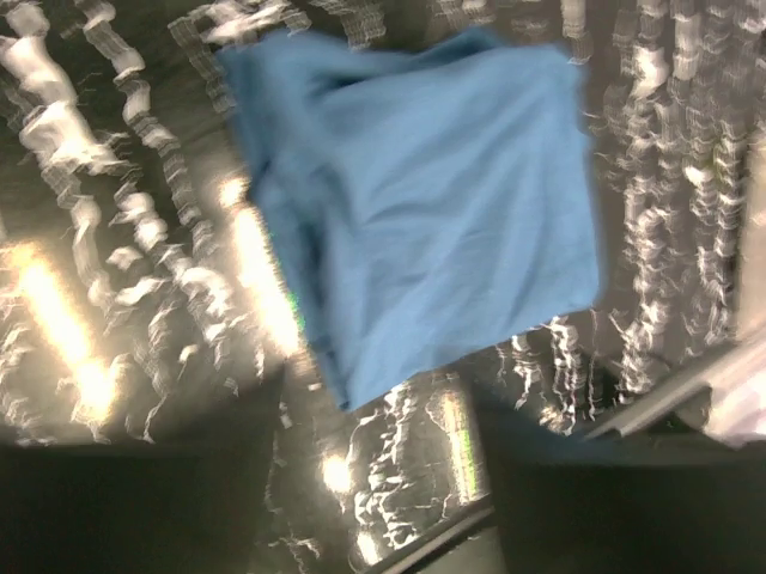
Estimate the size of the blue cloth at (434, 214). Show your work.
Real size ≈ 20.7 cm
Edges: (396, 53), (468, 353)
Apparent size = √((468 − 396)² + (353 − 53)²) = 309 px
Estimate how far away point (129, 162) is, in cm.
24.7
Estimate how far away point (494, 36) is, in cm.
33.0
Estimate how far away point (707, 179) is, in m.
0.500
